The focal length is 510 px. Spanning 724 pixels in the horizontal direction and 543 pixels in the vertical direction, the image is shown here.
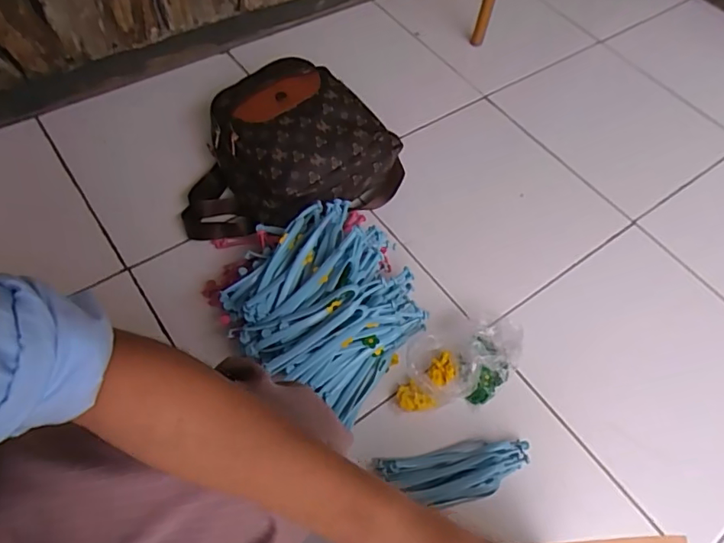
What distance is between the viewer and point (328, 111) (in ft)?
2.549

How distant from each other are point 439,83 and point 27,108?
76.3cm

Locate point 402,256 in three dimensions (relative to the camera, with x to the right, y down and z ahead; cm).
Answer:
(6.5, -2.4, 84.2)

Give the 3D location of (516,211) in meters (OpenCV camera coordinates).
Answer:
(0.277, -0.107, 0.931)

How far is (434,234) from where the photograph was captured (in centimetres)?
89.4

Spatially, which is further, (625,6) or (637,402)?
(625,6)

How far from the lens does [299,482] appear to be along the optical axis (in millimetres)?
258

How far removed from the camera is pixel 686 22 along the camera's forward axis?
1240 millimetres

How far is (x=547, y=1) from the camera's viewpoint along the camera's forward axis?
120.7 cm

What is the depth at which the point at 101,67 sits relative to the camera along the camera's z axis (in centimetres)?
90.3

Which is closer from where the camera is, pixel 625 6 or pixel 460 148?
pixel 460 148

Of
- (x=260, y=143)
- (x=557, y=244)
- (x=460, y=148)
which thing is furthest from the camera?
(x=460, y=148)

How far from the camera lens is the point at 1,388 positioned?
24.3 cm

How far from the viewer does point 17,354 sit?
246mm

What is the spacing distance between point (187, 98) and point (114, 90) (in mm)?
128

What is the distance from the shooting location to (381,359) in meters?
0.713

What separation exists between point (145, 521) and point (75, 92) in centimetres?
83.0

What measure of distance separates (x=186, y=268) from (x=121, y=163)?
0.976 feet

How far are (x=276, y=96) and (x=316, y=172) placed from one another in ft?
0.462

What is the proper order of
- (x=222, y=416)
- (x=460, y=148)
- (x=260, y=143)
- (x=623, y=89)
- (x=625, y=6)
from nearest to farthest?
(x=222, y=416), (x=260, y=143), (x=460, y=148), (x=623, y=89), (x=625, y=6)

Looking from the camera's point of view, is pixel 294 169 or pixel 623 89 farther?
pixel 623 89

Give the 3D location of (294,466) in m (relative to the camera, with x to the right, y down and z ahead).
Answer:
(-0.035, 0.099, 0.260)

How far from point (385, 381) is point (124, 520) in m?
0.447
